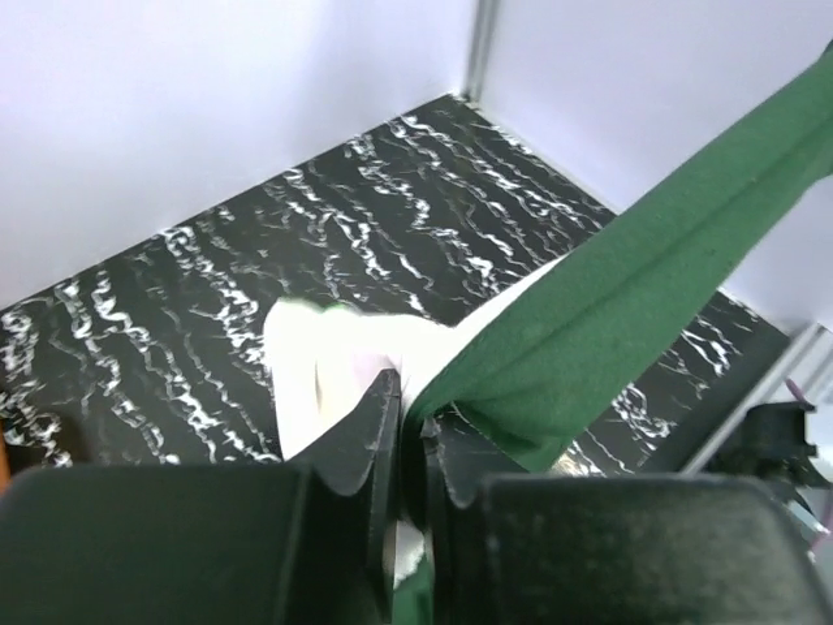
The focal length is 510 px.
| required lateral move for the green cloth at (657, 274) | right |
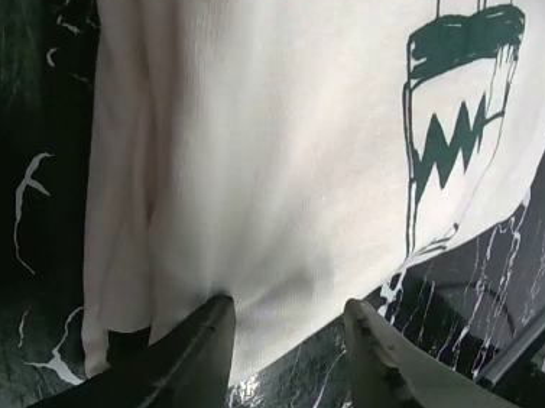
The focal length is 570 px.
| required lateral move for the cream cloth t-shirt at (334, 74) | right |
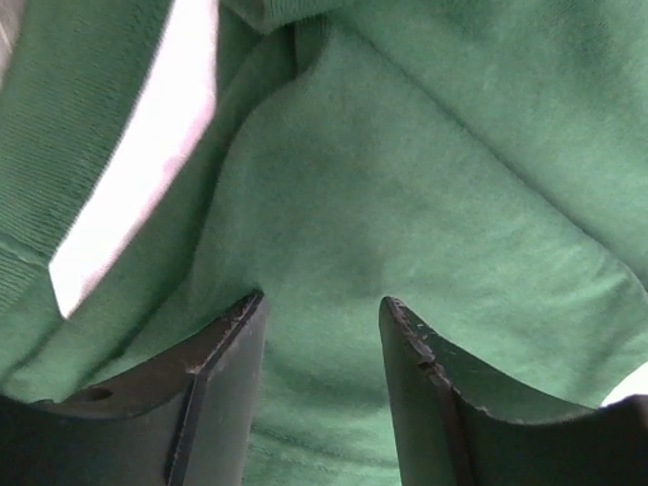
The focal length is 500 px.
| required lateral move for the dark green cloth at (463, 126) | right |
